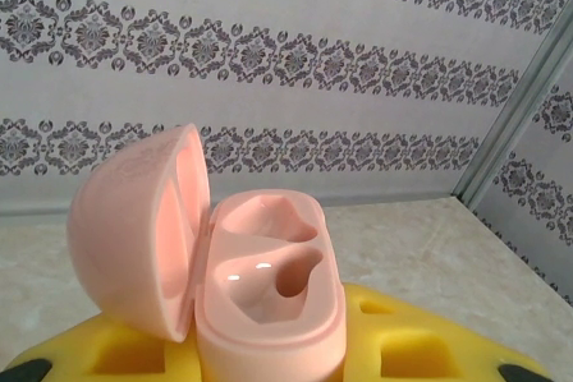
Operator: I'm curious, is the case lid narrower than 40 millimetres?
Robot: Yes.
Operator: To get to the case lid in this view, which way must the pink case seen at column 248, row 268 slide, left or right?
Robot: left
